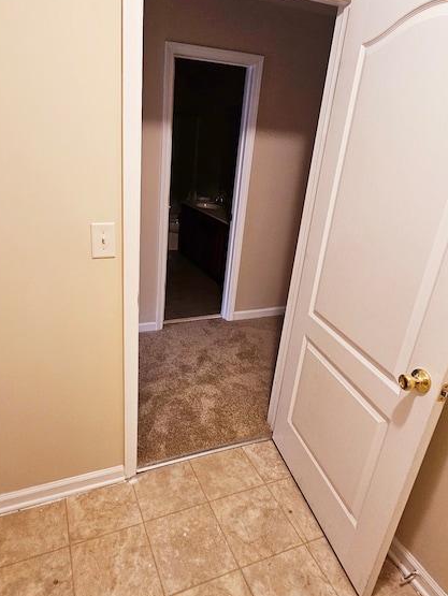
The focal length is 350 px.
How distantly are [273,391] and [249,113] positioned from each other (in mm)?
2022

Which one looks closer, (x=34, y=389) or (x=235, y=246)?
(x=34, y=389)

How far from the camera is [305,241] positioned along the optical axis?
5.26ft

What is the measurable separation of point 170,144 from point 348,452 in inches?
85.4

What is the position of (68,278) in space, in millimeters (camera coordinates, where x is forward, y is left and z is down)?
(1227, 570, -71)

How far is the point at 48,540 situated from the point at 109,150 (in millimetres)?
1512

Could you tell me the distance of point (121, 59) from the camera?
3.44 ft

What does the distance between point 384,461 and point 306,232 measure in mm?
916

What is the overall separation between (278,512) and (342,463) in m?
0.44

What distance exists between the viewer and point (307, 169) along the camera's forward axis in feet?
10.1

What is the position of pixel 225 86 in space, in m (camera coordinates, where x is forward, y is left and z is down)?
(3.84, 0.01, -2.34)

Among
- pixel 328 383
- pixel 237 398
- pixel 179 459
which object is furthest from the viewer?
pixel 237 398

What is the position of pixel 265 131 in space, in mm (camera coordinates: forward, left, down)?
(2760, -313, -1303)

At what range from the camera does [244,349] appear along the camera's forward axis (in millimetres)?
2837

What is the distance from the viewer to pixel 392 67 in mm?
1120

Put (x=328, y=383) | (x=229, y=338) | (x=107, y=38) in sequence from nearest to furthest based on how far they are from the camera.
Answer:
(x=107, y=38)
(x=328, y=383)
(x=229, y=338)

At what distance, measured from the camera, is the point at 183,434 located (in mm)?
1947

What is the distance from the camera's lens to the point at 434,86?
3.27 feet

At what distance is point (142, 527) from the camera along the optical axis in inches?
57.8

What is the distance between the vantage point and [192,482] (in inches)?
66.8

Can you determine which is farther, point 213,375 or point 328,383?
point 213,375

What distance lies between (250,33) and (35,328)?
2452 mm

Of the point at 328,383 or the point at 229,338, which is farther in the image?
the point at 229,338
